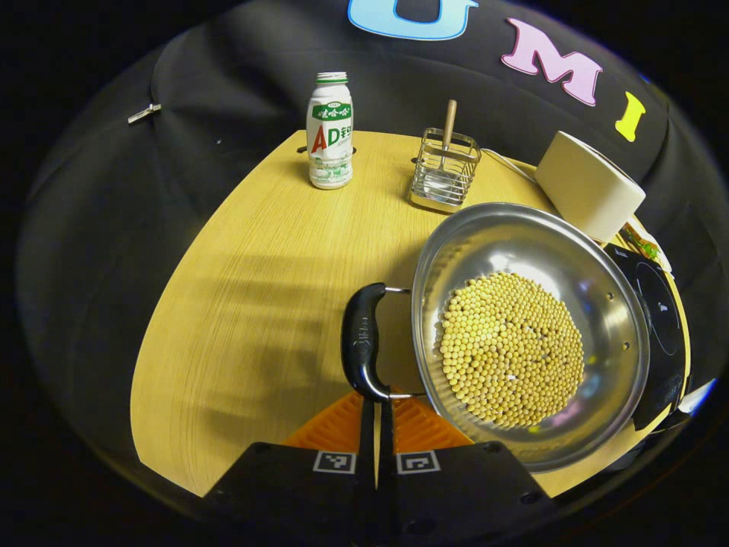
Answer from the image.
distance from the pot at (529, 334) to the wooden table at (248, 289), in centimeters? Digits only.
28.7

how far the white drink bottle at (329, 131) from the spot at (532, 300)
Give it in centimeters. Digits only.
32.6

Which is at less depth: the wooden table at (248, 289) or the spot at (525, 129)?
wooden table at (248, 289)

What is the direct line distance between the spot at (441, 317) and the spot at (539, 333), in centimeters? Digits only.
11.4

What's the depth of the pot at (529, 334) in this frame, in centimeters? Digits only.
20.2

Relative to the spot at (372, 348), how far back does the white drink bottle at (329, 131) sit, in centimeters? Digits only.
12.7

